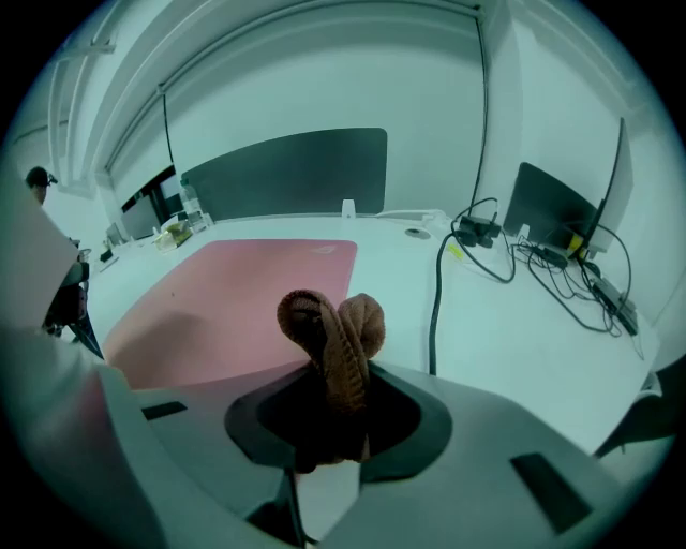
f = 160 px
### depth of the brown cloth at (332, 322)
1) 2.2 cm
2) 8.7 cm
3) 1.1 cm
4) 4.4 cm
2

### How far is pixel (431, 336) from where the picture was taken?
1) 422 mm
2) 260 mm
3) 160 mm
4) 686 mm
3

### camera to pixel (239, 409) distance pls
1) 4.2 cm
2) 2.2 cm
1

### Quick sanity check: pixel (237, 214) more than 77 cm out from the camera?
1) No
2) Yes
1

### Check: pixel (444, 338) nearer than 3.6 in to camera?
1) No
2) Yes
1

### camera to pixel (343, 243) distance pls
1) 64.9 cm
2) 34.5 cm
2

